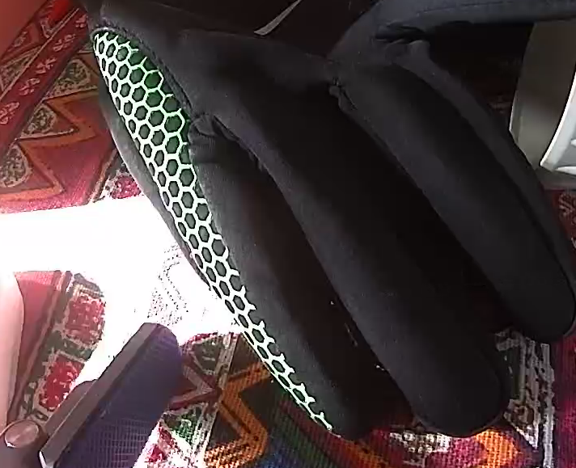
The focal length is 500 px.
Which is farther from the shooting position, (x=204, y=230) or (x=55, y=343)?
(x=55, y=343)

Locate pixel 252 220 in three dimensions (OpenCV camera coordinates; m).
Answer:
(-0.007, -0.003, 0.102)

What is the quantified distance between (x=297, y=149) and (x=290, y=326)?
36 millimetres

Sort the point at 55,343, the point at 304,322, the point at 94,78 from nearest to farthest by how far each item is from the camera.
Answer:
the point at 304,322 → the point at 55,343 → the point at 94,78

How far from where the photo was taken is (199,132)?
0.353ft

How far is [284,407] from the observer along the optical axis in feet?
0.397

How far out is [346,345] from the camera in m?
0.101

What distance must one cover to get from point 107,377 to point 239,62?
0.245 feet

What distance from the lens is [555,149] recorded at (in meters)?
0.106

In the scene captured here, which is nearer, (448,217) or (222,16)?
(448,217)

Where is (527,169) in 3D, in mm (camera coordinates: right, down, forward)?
(57, -15, 110)

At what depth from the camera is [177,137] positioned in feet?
0.358

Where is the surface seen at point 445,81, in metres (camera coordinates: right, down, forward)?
(0.038, -0.037, 0.114)

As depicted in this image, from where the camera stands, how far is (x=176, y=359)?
12.2 centimetres

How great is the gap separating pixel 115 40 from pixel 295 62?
47 millimetres

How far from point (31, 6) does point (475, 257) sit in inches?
11.18

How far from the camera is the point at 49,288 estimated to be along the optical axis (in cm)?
15.4

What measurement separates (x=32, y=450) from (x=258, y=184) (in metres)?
0.069

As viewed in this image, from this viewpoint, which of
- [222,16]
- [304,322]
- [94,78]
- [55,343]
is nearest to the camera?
[304,322]

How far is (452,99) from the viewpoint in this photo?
0.114m

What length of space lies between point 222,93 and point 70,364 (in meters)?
0.093

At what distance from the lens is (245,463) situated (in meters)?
0.115
